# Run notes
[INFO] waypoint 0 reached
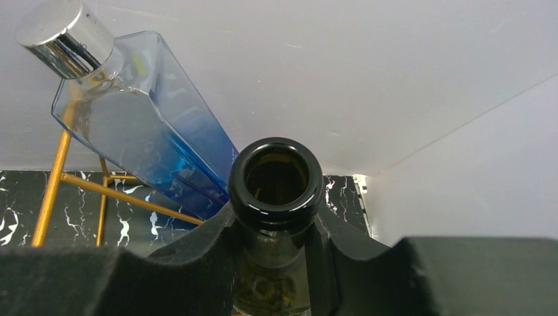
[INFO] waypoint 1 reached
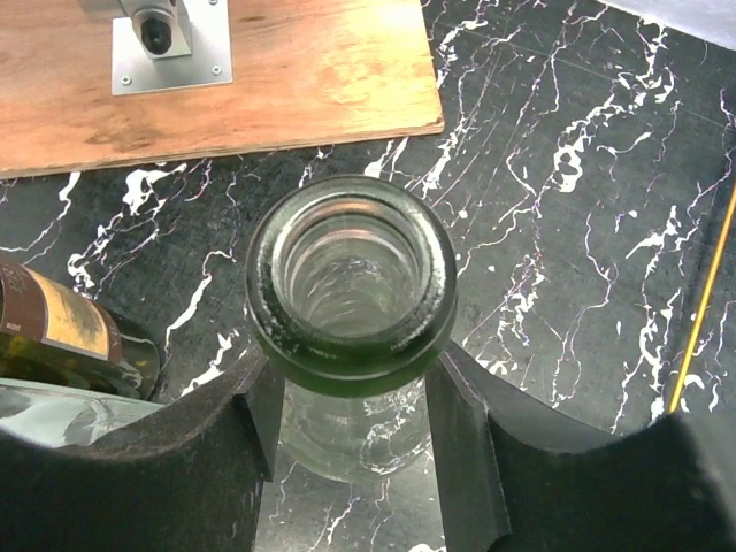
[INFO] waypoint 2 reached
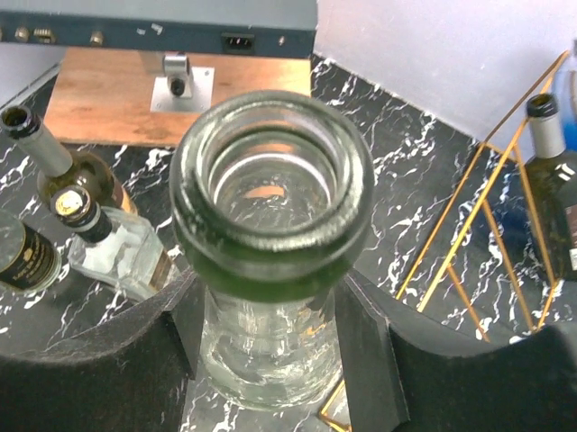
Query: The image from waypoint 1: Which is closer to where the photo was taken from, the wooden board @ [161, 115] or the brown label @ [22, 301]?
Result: brown label
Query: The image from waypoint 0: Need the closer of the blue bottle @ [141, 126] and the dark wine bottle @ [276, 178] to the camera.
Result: dark wine bottle
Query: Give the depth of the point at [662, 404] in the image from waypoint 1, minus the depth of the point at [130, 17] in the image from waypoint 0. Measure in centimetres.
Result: 15.1
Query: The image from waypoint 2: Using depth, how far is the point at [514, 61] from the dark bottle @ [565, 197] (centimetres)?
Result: 21.8
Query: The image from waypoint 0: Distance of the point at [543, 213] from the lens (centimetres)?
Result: 31.6
